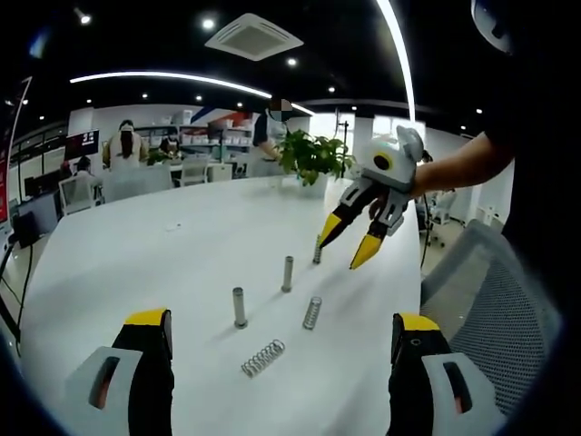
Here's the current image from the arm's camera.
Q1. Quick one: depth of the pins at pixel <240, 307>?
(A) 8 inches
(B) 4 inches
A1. (A) 8 inches

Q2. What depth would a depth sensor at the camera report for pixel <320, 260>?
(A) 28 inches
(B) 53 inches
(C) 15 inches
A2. (C) 15 inches

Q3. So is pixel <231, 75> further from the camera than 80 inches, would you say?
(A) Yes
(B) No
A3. (A) Yes

